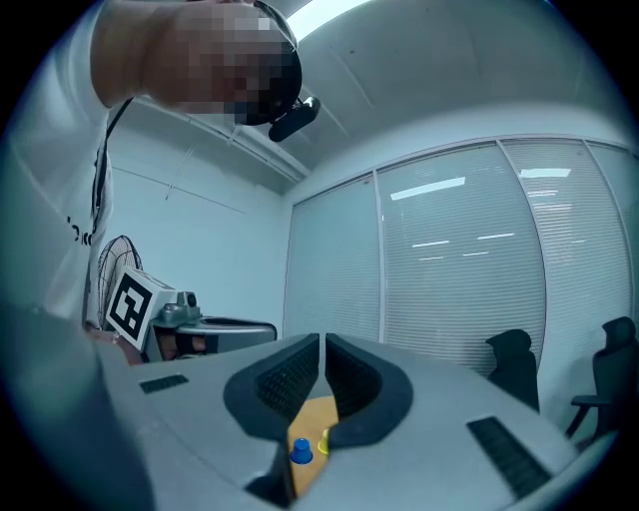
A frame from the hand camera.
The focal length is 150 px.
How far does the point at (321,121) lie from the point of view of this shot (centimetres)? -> Close to 169.0 cm.
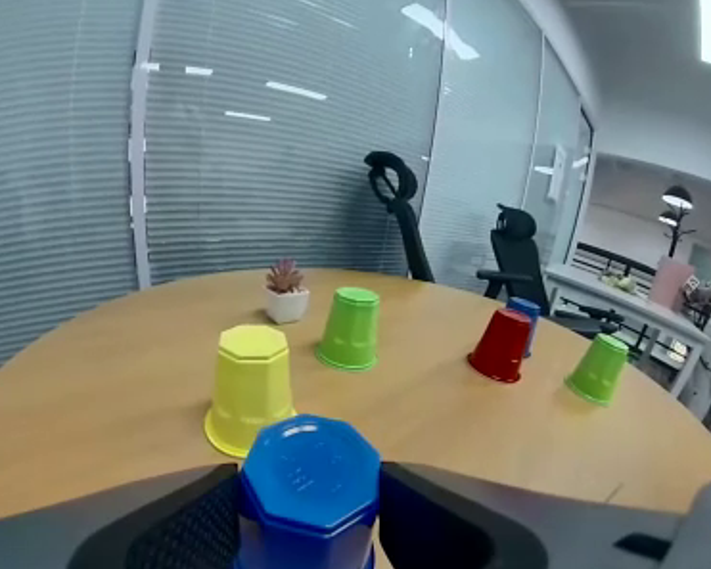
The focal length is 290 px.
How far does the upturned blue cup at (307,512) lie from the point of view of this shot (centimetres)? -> Close to 6.7 cm.
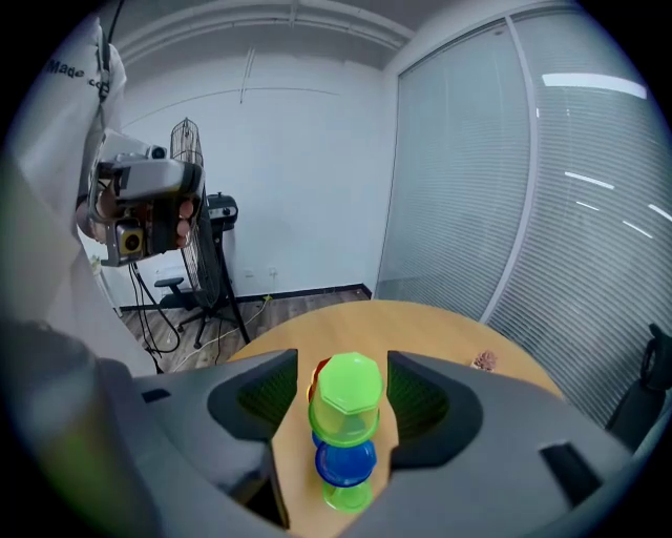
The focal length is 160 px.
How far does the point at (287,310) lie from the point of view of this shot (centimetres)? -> Close to 167.3 cm.
